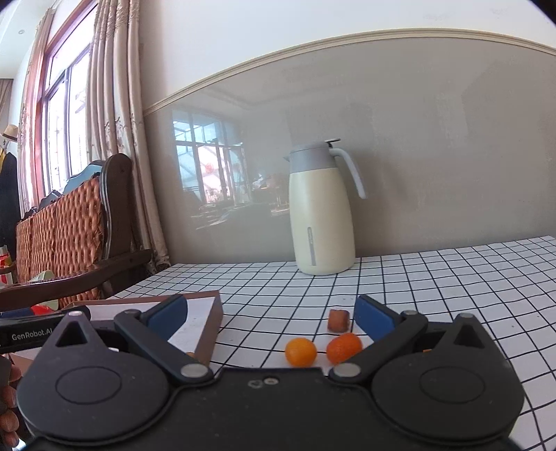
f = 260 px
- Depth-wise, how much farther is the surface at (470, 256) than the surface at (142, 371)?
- 381 mm.
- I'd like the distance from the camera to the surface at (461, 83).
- 424 mm.
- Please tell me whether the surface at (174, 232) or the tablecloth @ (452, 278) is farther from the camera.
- The surface at (174, 232).
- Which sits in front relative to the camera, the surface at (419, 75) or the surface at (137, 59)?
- The surface at (419, 75).
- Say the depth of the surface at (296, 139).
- 617 mm.
